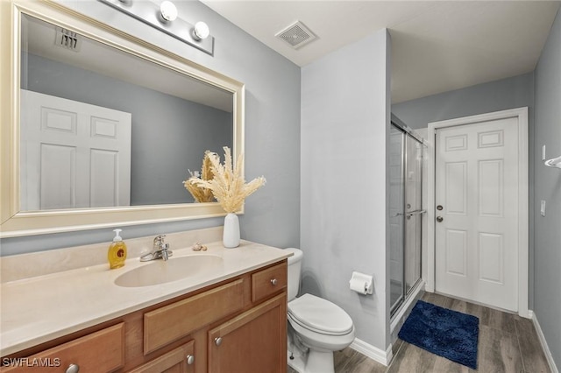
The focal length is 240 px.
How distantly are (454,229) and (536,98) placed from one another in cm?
150

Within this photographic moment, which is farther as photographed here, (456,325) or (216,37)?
(456,325)

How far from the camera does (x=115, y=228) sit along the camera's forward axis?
119 cm

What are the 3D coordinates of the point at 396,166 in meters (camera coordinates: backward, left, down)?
(-2.26, -1.08, -0.18)

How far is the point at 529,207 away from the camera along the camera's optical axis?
2404mm

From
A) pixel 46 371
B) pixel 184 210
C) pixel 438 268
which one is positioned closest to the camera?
pixel 46 371

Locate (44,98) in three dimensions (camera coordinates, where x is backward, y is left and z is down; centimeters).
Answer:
(-102, 100, -37)

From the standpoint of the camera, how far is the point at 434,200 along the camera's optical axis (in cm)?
298

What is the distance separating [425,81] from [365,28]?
128cm

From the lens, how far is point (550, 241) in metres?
1.79

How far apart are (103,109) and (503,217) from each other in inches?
142

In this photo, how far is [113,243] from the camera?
3.64 ft

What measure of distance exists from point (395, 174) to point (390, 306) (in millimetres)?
1137

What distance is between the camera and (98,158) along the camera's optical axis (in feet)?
3.81

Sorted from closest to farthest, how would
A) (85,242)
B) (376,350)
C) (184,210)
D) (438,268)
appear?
(85,242), (184,210), (376,350), (438,268)

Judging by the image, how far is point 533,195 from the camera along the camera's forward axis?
235cm

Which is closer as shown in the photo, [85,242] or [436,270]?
[85,242]

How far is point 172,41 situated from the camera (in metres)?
1.42

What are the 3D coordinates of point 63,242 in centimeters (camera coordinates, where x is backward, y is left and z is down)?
(-105, 94, 24)

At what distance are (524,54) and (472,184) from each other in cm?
130

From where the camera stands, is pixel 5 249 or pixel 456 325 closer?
pixel 5 249

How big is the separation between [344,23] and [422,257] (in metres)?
2.79

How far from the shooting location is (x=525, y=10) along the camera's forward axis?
62.8 inches
